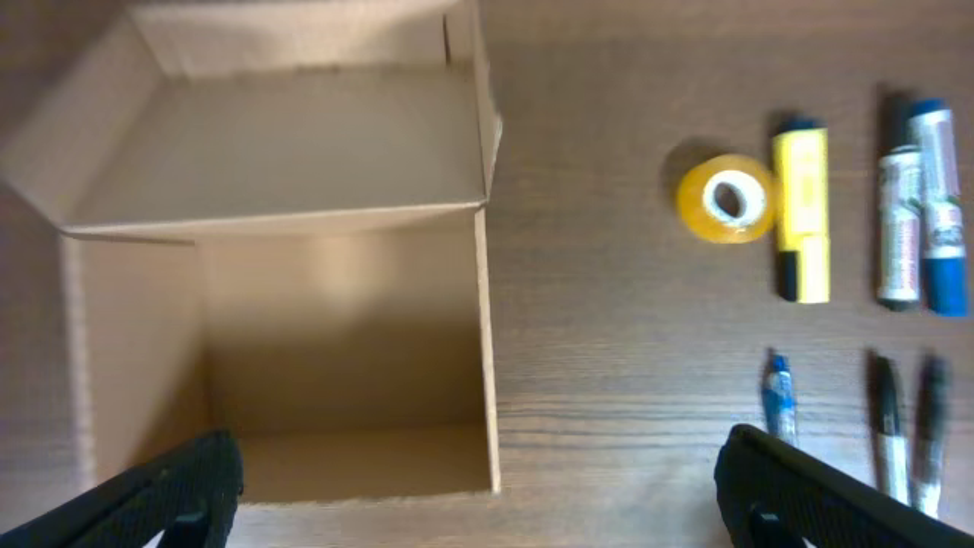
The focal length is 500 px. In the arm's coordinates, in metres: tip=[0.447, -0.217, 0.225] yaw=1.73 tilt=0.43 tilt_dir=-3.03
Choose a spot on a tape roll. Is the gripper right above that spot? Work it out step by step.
Tape roll: at (735, 174)
Where the gripper would land: (479, 316)
Offset right in the image ≈ 0.156 m
Offset up in the image ≈ 0.090 m
Image right, in the arm's axes = (cos(yaw), sin(yaw)) = (cos(1.73), sin(1.73)) = (-0.159, 0.987)
Image up, in the arm's axes = (-sin(yaw), cos(yaw)) = (-0.987, -0.159)
Move = offset right × image right + offset up × image up = 0.156 × (-0.159, 0.987) + 0.090 × (-0.987, -0.159) = (-0.114, 0.140) m
Target = tip + move = (0.447, -0.217) + (-0.114, 0.140) = (0.333, -0.077) m
Length of the move = √((-0.114)² + 0.140²) = 0.181 m
Lined up (within 0.02 m)? 0.181 ≥ 0.02, so no
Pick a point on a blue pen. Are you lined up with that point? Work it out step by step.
Blue pen: at (932, 127)
Where the gripper would land: (479, 316)
Offset right in the image ≈ 0.281 m
Offset up in the image ≈ 0.122 m
Image right, in the arm's axes = (cos(yaw), sin(yaw)) = (cos(1.73), sin(1.73)) = (-0.159, 0.987)
Image up, in the arm's axes = (-sin(yaw), cos(yaw)) = (-0.987, -0.159)
Move = offset right × image right + offset up × image up = 0.281 × (-0.159, 0.987) + 0.122 × (-0.987, -0.159) = (-0.165, 0.258) m
Target = tip + move = (0.447, -0.217) + (-0.165, 0.258) = (0.282, 0.041) m
Length of the move = √((-0.165)² + 0.258²) = 0.306 m
Lined up (within 0.02 m)? 0.306 ≥ 0.02, so no
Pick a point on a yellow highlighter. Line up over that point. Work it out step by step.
Yellow highlighter: at (799, 142)
Where the gripper would land: (479, 316)
Offset right in the image ≈ 0.198 m
Offset up in the image ≈ 0.112 m
Image right, in the arm's axes = (cos(yaw), sin(yaw)) = (cos(1.73), sin(1.73)) = (-0.159, 0.987)
Image up, in the arm's axes = (-sin(yaw), cos(yaw)) = (-0.987, -0.159)
Move = offset right × image right + offset up × image up = 0.198 × (-0.159, 0.987) + 0.112 × (-0.987, -0.159) = (-0.142, 0.178) m
Target = tip + move = (0.447, -0.217) + (-0.142, 0.178) = (0.305, -0.039) m
Length of the move = √((-0.142)² + 0.178²) = 0.228 m
Already lined up (within 0.02 m)? 0.228 ≥ 0.02, so no
